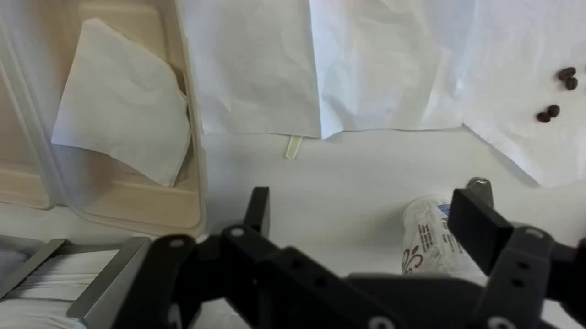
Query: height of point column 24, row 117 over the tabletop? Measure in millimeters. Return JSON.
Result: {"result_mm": 44}
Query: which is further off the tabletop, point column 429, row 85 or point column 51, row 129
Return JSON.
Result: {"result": "point column 51, row 129"}
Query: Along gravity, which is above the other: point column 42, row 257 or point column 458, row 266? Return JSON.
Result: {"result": "point column 458, row 266"}
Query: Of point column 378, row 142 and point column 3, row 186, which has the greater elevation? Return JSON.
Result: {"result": "point column 3, row 186"}
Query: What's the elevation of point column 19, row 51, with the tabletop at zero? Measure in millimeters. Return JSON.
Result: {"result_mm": 38}
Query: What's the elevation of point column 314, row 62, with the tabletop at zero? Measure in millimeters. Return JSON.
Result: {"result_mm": 16}
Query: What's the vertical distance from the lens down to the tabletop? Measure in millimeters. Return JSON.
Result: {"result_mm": 281}
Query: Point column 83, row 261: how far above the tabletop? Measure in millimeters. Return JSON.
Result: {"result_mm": 30}
